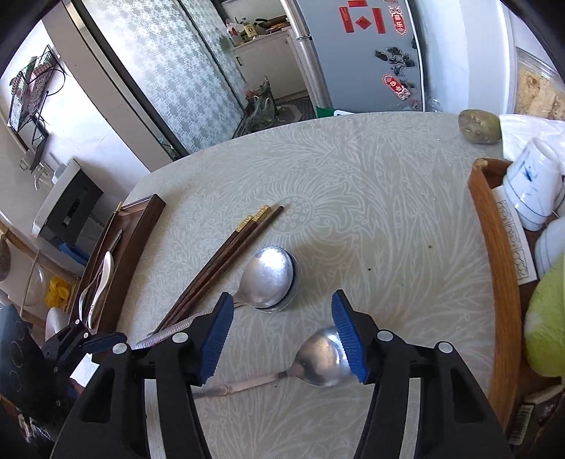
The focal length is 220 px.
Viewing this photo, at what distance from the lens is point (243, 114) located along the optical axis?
1.59 metres

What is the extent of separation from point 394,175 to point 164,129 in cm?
101.6

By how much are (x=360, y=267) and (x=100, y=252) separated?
466mm

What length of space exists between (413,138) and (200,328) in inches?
11.40

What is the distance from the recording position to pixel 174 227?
0.927 feet

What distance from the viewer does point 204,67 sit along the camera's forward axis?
3.579 ft

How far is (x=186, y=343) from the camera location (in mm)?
71

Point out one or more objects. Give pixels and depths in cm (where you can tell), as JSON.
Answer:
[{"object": "small spoon", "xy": [317, 360], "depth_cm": 11.9}, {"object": "white cup", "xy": [529, 191]}, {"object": "potato", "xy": [480, 126]}]

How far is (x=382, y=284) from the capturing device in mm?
145

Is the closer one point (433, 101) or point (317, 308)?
point (317, 308)

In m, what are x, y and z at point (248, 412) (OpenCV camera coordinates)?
(-0.025, 0.132, 0.123)

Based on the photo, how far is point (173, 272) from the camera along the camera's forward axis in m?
0.23

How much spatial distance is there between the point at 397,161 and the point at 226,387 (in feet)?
0.89

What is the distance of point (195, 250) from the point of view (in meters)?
0.24

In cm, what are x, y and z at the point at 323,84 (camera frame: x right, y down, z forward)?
(14.6, -53.6, 60.8)

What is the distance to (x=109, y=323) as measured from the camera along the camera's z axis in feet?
0.69

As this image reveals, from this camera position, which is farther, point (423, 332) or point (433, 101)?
point (433, 101)

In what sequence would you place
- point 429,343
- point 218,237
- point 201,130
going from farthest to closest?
point 201,130
point 218,237
point 429,343
